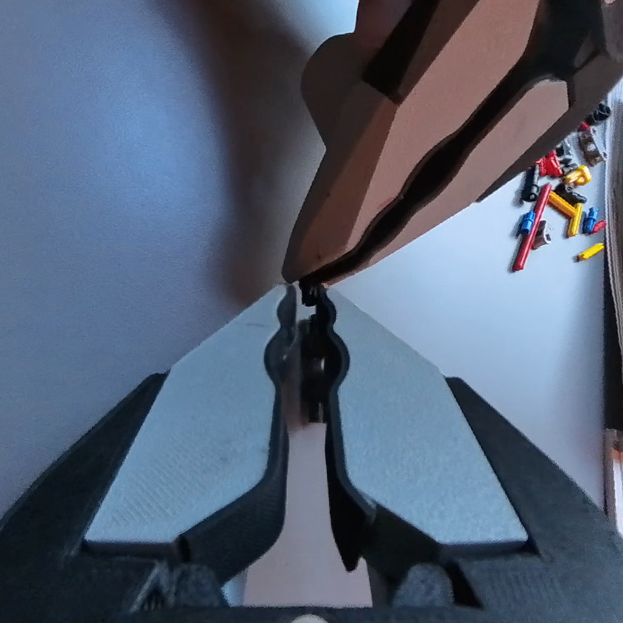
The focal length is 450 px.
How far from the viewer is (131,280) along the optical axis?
0.14 m

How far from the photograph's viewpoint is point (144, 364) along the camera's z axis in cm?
14.2

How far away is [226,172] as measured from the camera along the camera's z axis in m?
0.17

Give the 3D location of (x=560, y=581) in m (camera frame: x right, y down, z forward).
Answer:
(0.033, 0.036, 0.058)

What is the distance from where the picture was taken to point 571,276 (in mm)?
263

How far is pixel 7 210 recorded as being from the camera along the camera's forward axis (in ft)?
0.43

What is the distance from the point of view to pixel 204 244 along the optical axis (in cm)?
16.0

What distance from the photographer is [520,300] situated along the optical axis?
23.7 cm

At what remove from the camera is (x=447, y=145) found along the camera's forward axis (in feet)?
0.47

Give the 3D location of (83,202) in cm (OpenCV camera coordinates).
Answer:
(-7.2, -3.4, 14.3)

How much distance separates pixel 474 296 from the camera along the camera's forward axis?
221 millimetres
